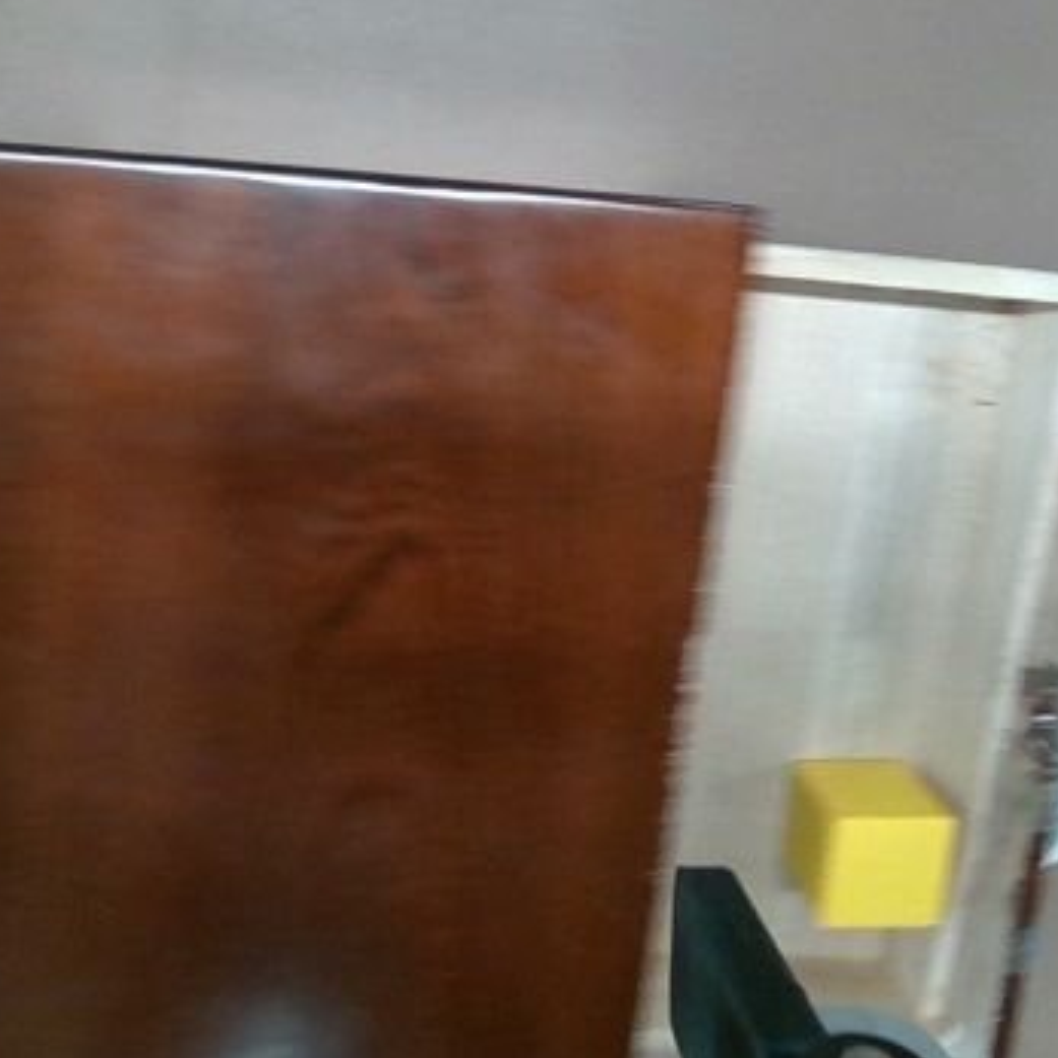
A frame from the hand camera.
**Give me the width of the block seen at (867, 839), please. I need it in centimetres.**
roughly 7.0 centimeters

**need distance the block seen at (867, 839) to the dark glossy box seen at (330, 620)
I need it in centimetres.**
roughly 24.0 centimeters

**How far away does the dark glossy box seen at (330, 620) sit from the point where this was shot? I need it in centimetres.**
roughly 39.2 centimeters

